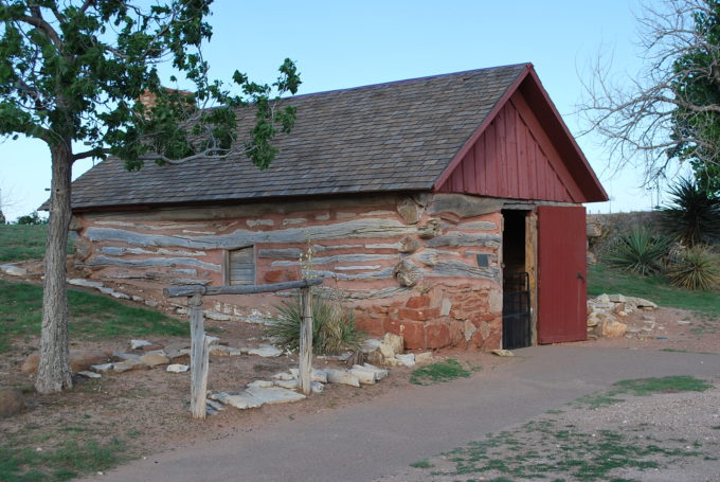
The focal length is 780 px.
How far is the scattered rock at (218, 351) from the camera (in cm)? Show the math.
Endpoints: (207, 351), (229, 350)
Real span ≈ 30.4 cm
Apparent span = √((229 - 207)² + (351 - 350)²) = 22 px
Depth = focal length · real span / apparent span = 780 · 30.4 / 22 = 1077.8 cm
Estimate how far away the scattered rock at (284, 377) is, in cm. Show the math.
Endpoints: (272, 376), (296, 377)
Real span ≈ 29.7 cm
Apparent span = √((296 - 272)² + (377 - 376)²) = 24 px
Depth = focal length · real span / apparent span = 780 · 29.7 / 24 = 965.2 cm
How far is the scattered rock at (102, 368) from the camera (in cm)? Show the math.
Endpoints: (91, 368), (113, 364)
Real span ≈ 25.8 cm
Apparent span = √((113 - 91)² + (368 - 364)²) = 22 px
Depth = focal length · real span / apparent span = 780 · 25.8 / 22 = 914.7 cm
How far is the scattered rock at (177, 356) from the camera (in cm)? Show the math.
Endpoints: (167, 354), (189, 354)
Real span ≈ 29.2 cm
Apparent span = 189 - 167 = 22 px
Depth = focal length · real span / apparent span = 780 · 29.2 / 22 = 1035.3 cm
